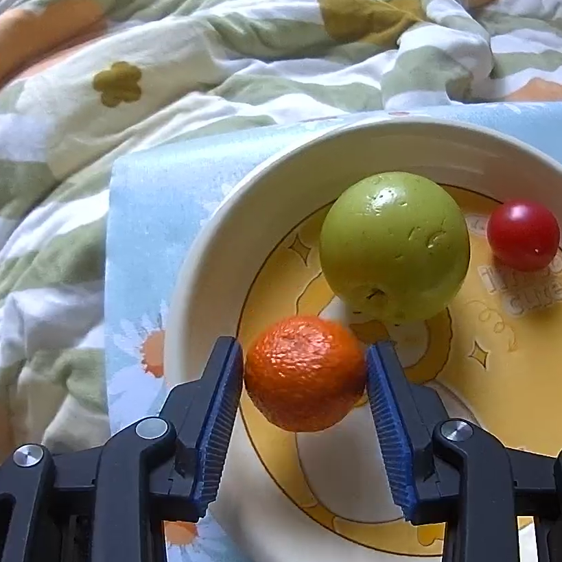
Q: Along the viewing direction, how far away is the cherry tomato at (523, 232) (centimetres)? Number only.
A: 15.8
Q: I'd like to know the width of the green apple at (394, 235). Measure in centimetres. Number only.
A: 5.0
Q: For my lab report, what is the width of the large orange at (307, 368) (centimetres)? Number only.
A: 3.1
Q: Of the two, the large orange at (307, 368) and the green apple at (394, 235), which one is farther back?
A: green apple
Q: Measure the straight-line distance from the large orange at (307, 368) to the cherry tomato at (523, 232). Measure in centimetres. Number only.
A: 11.3
